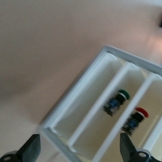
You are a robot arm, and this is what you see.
tool tip to the red-capped button located at [136, 117] - 10 inches
